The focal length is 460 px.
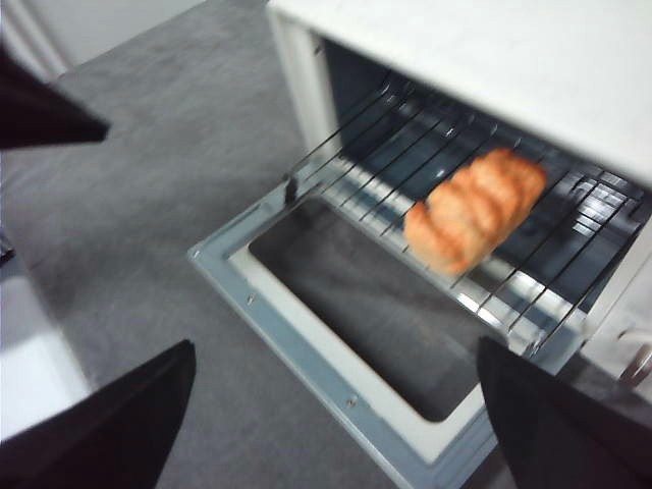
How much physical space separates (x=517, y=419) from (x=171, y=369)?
77 mm

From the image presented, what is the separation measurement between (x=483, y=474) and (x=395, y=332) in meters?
0.121

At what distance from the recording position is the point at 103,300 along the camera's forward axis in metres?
0.448

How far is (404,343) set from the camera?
15.09 inches

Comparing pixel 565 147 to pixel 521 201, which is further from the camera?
pixel 521 201

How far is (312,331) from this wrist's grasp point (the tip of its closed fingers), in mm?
240

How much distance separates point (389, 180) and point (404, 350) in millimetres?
170

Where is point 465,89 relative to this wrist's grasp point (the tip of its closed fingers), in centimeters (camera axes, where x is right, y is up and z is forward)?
(7.1, 11.4, 12.9)

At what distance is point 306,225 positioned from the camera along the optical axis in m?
0.469

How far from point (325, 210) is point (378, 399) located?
21.7 centimetres

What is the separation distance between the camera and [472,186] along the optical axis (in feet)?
1.032

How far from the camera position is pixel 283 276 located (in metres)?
0.437

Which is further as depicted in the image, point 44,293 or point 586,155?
point 44,293

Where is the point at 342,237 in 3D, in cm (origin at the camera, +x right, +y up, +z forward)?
(0.9, 0.5, 45.5)

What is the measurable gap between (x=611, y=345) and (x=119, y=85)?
675 mm

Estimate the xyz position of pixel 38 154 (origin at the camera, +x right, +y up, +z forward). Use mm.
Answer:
(-381, 114, 595)

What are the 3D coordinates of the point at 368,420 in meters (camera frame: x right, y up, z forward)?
(0.023, -0.120, 0.312)

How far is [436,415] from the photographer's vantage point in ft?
1.140

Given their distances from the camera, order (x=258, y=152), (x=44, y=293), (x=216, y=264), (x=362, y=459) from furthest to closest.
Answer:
(x=258, y=152) → (x=44, y=293) → (x=216, y=264) → (x=362, y=459)

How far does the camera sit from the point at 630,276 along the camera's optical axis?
25.3 cm

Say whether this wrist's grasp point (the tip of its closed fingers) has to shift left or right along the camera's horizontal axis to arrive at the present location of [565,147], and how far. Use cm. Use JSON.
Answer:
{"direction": "right", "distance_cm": 11.3}

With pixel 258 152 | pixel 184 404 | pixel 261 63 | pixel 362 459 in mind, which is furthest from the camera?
pixel 261 63

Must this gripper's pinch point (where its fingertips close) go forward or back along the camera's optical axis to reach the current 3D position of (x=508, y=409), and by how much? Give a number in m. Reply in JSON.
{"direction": "back", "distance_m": 0.021}

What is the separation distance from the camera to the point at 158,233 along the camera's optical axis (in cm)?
48.8

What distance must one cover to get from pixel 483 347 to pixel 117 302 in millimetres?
410

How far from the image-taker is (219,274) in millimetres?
403

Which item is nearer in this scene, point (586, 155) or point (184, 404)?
point (184, 404)
